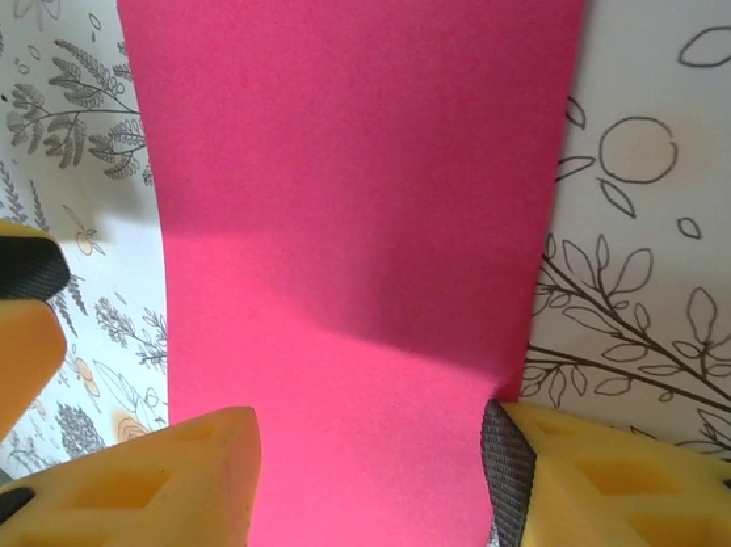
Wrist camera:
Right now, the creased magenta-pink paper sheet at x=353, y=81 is six centimetres from the gripper tips.
